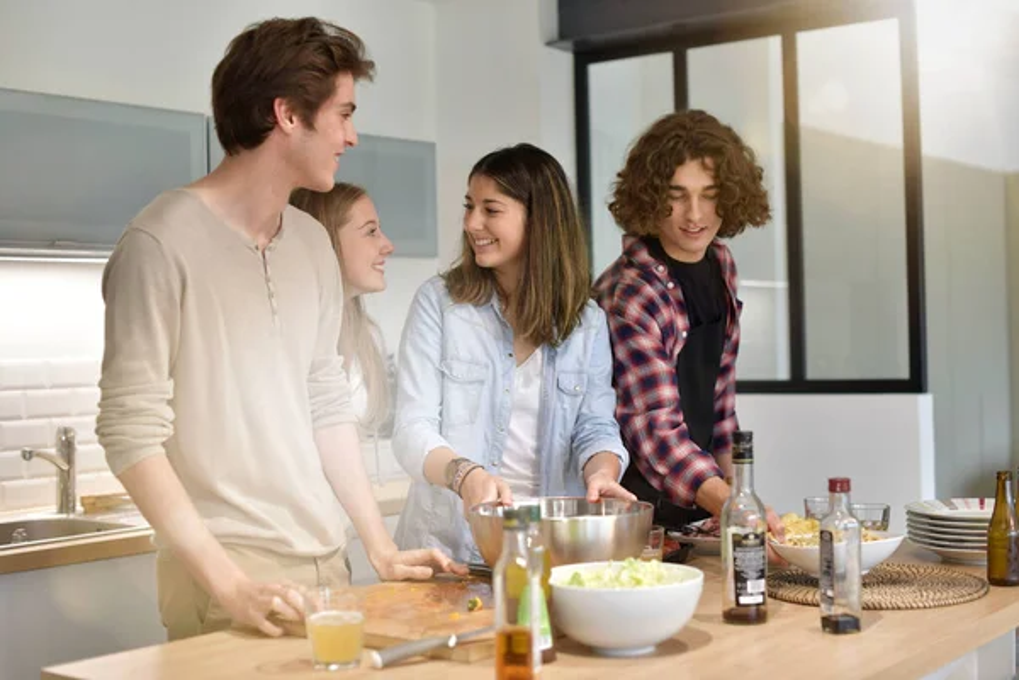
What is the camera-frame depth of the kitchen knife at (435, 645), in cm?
172.0
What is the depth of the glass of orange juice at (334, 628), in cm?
171.3
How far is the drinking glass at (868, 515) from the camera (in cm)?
231.4
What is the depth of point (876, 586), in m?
2.219
